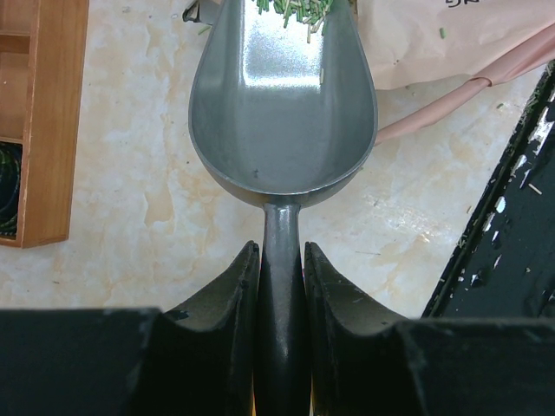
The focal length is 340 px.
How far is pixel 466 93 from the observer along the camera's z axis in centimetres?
16.0

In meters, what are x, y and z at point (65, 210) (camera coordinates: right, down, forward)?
(-0.202, 0.001, 0.313)

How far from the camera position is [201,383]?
5.5cm

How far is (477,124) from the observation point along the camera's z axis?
255 mm

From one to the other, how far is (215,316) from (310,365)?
0.049 metres

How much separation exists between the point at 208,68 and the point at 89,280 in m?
0.258

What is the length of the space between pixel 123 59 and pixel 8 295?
0.860ft

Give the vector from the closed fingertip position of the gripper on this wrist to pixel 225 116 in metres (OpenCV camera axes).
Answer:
(-0.029, -0.065, 0.019)

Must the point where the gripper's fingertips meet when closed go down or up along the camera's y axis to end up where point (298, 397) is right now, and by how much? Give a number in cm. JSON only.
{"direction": "down", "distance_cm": 3.9}

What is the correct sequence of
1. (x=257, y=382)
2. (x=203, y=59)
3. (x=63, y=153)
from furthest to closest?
1. (x=63, y=153)
2. (x=203, y=59)
3. (x=257, y=382)

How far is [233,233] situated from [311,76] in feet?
0.518

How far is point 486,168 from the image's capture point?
0.840ft

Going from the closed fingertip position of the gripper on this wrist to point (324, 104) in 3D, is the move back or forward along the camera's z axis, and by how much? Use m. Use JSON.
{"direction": "forward", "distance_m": 0.025}

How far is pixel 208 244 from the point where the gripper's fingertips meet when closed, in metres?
0.164

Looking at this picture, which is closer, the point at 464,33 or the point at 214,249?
the point at 464,33

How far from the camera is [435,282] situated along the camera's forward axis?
26.8 cm

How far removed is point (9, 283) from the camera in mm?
338

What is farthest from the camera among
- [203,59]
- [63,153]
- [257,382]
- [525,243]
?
[63,153]

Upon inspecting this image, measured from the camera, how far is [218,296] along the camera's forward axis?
0.292 feet

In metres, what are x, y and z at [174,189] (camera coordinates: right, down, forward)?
(-0.095, -0.017, 0.301)

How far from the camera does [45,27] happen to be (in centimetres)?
26.6

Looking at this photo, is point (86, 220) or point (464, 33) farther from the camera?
point (86, 220)

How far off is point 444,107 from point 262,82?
92 millimetres

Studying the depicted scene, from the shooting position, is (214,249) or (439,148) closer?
(439,148)

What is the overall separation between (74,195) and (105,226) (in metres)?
0.044

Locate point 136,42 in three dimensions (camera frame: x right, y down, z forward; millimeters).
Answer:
(-129, -148, 299)

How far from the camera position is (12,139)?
270 millimetres
